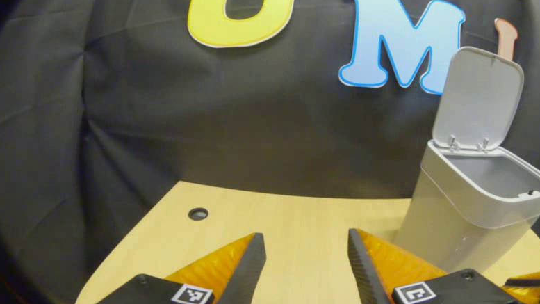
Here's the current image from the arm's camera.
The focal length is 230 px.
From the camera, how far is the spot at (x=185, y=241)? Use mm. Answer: 470 mm
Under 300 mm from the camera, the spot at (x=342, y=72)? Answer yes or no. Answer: no
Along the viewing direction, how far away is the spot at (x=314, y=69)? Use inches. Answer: 19.7 in
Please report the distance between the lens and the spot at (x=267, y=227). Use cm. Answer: 53.4 cm
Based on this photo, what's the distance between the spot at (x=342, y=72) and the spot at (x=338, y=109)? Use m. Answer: 0.108 m
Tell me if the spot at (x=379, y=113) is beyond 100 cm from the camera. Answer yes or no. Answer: no
